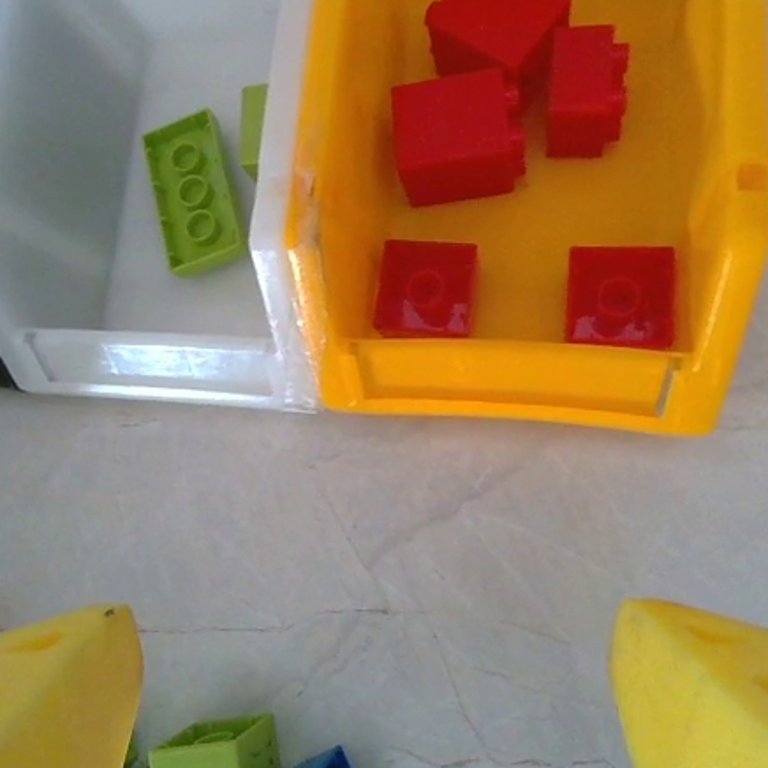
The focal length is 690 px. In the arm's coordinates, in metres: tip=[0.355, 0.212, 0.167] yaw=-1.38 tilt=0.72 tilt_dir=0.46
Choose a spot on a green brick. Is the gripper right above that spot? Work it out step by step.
Green brick: at (215, 760)
Going straight down, the gripper lands at: (475, 578)
Gap right in the image ≈ -0.082 m
Gap up in the image ≈ -0.054 m
Image right, in the arm's axes = (cos(yaw), sin(yaw)) = (cos(-1.38), sin(-1.38)) = (0.190, -0.982)
Image up, in the arm's axes = (-sin(yaw), cos(yaw)) = (0.982, 0.190)
Move = gap right * image right + gap up * image up = -0.082 * (0.190, -0.982) + (-0.054) * (0.982, 0.190) = (-0.069, 0.070) m
Target = tip + move = (0.355, 0.212) + (-0.069, 0.070) = (0.286, 0.282) m
Length of the move = sqrt((-0.069)^2 + 0.070^2) = 0.098 m
Lined up (within 0.02 m)? 0.098 >= 0.02, so no
